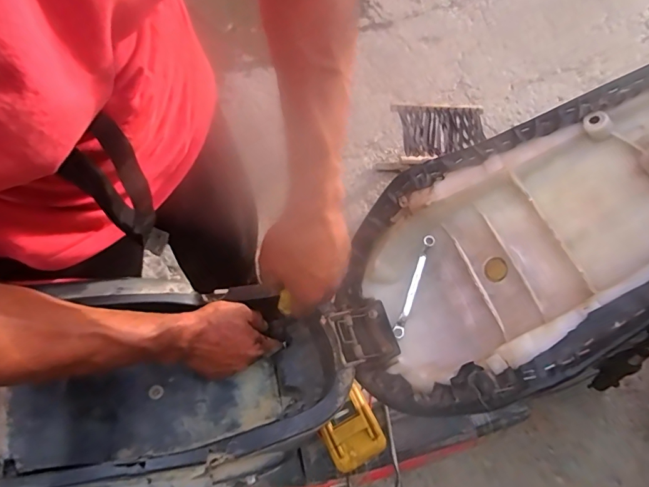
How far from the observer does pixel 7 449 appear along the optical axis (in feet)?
1.348

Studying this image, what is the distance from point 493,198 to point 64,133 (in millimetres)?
437

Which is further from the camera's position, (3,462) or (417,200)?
(417,200)

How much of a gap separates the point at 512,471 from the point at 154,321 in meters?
1.023

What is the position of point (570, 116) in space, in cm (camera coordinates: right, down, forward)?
(27.3, -14.1, 45.5)

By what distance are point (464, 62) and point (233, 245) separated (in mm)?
1813

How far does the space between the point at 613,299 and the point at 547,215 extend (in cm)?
12.7

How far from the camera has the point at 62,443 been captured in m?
0.427

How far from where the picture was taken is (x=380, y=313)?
0.560m

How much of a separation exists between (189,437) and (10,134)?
0.391m

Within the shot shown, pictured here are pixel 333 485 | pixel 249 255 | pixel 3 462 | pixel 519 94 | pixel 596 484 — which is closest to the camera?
pixel 3 462

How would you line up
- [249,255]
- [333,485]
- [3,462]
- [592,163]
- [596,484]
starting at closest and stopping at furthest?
[3,462]
[592,163]
[333,485]
[249,255]
[596,484]

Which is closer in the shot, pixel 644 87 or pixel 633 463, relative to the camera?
pixel 644 87

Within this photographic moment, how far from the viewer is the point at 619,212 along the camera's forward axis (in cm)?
43.4

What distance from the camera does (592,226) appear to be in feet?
1.473

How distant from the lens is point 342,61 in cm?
35.8

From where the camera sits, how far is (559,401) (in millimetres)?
1169

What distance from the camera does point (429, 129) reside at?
4.440ft

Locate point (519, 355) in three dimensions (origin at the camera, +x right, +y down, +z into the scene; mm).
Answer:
(189, 109, 400)

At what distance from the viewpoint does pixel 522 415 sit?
0.762 m

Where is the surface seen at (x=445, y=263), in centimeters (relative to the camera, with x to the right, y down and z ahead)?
(16.2, 2.7, 55.5)

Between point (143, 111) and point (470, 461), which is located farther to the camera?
point (470, 461)

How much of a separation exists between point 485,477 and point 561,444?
249 millimetres
